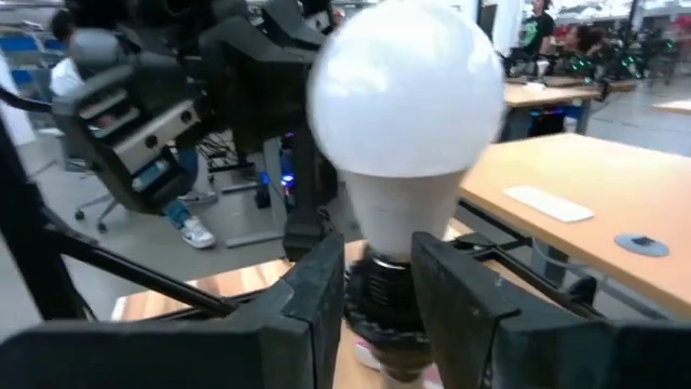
### The point at (369, 203) vs the point at (578, 144), which is nearer the lens?
point at (369, 203)

### The point at (578, 144) from the point at (610, 233), distance (centimetres)? Digits only.
67.1

### Which lies at the greater depth: the point at (568, 78) or the point at (574, 184)?
point at (568, 78)

